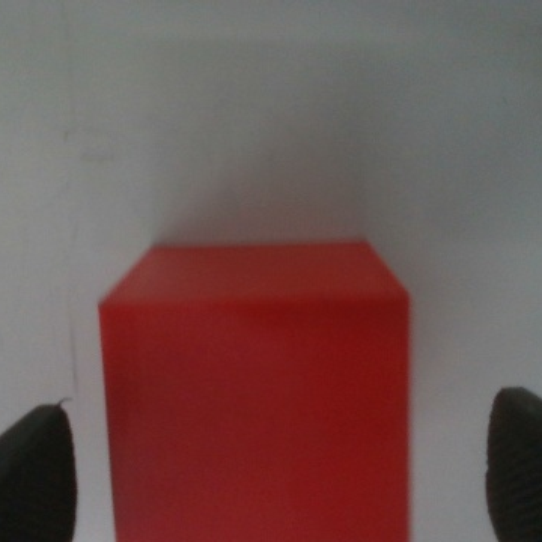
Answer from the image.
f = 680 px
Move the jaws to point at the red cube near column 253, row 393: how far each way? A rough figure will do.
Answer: Slide 1 centimetre left and 1 centimetre up.
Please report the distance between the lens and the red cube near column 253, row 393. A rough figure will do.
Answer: It's roughly 12 centimetres from the lens.
